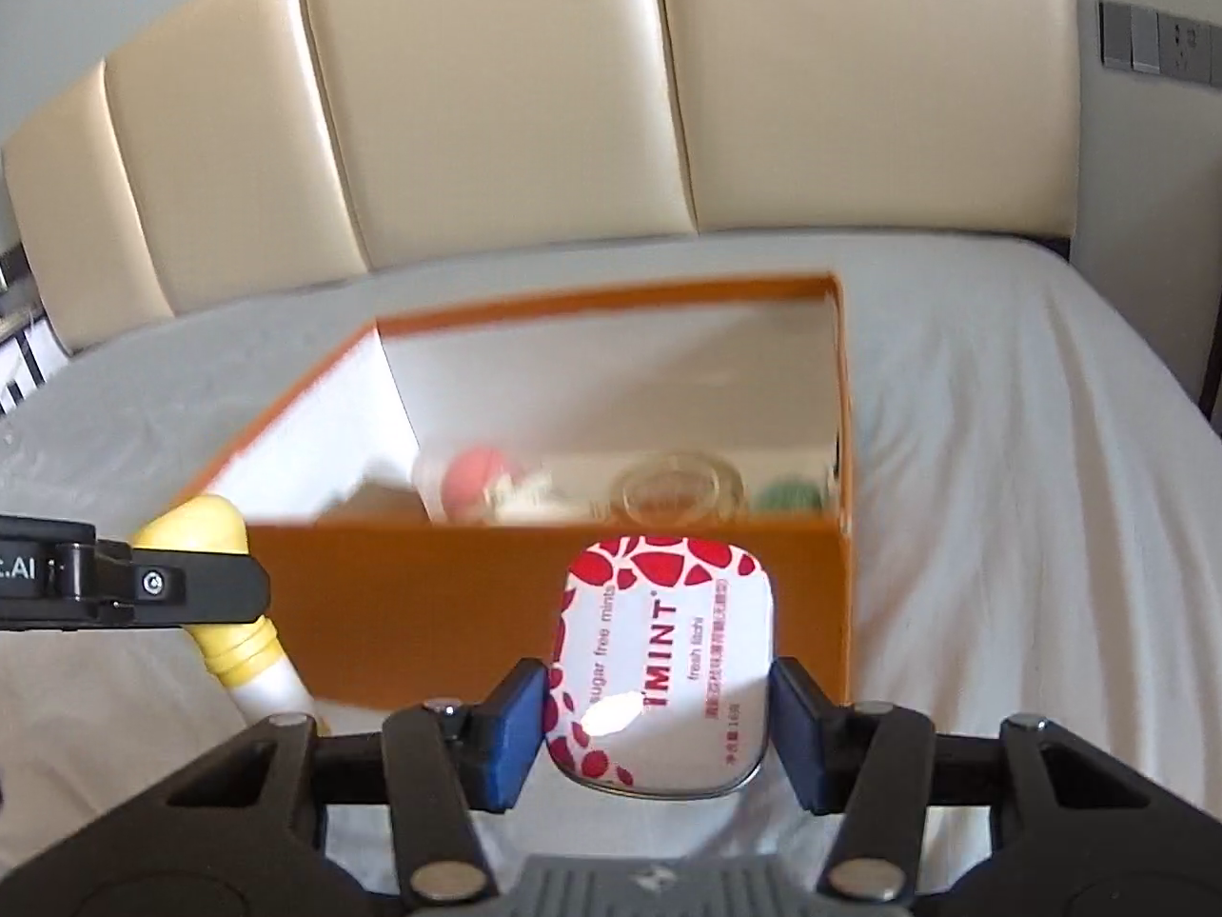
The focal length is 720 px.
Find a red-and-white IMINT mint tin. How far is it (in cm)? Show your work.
Pixel: (668, 664)
Edge pixels: (551, 659), (767, 676)
Size in the image = √((767 − 551)² + (676 − 659)²) = 217 px
Real size ≈ 4.1 cm
Depth = focal length × real size / size in the image = 720 × 4.1 / 217 = 13.6 cm
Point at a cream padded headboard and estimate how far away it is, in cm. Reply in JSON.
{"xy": [578, 102], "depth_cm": 71.6}
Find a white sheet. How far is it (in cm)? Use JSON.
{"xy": [1054, 530], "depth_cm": 32.8}
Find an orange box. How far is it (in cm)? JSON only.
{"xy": [444, 616], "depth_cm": 24.7}
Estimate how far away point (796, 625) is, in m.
0.213
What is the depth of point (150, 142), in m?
0.812
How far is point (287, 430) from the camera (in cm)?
34.6
